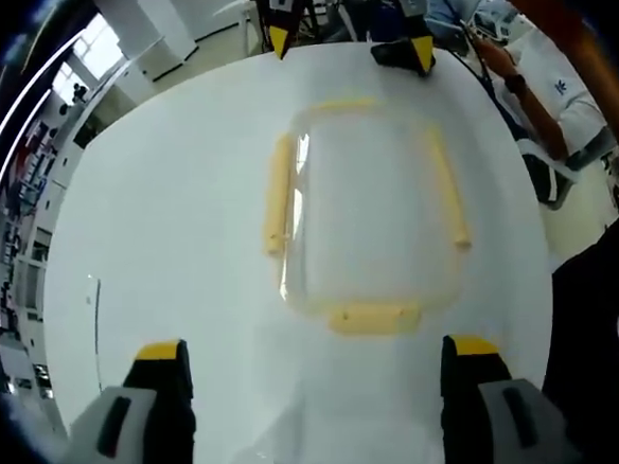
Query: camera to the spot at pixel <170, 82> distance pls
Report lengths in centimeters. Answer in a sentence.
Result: The camera is separated from the spot at pixel <170, 82> by 210.8cm.
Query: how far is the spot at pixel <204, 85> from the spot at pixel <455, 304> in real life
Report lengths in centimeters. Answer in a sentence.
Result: The vector from the spot at pixel <455, 304> to the spot at pixel <204, 85> has a length of 48.8cm.
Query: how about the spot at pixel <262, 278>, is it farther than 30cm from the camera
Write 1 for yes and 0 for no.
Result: 0
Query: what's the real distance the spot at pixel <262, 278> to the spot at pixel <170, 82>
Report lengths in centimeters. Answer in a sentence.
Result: A straight line from the spot at pixel <262, 278> to the spot at pixel <170, 82> would be 343.6cm long.
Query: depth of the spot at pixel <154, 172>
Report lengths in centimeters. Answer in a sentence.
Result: The camera is separated from the spot at pixel <154, 172> by 25.7cm.
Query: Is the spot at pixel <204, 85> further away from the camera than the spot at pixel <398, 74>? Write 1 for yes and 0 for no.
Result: 1
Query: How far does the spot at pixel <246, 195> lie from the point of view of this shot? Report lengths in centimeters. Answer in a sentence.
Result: The distance between the lens and the spot at pixel <246, 195> is 20.2cm.
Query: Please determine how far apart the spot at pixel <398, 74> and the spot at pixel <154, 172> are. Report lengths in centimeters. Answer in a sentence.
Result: The distance from the spot at pixel <398, 74> to the spot at pixel <154, 172> is 36.4cm.
